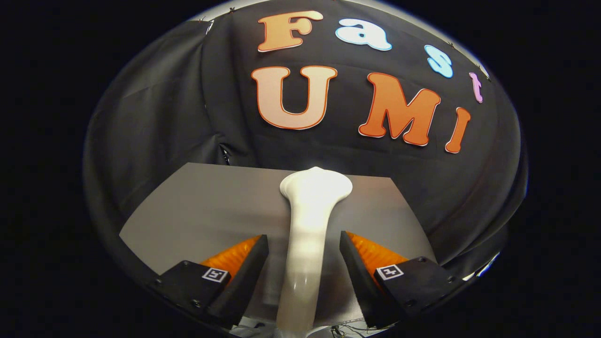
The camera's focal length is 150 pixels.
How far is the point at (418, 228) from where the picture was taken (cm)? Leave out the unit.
18.3
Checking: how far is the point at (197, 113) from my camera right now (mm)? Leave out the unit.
520
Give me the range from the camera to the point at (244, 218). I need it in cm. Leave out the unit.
20.5
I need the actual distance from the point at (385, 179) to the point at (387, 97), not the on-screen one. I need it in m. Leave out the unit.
0.407
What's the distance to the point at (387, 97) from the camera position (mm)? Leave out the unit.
448
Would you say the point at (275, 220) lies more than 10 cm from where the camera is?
Yes
